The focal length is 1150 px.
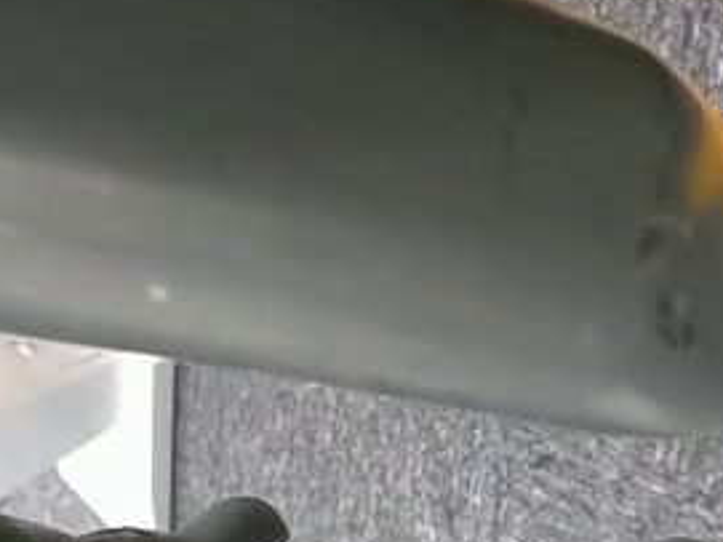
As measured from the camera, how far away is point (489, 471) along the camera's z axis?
941 mm

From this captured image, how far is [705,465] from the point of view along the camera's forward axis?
778mm

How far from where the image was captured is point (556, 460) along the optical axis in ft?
2.891

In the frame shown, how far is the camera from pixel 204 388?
4.120 feet

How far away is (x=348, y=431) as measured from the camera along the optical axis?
3.526 feet
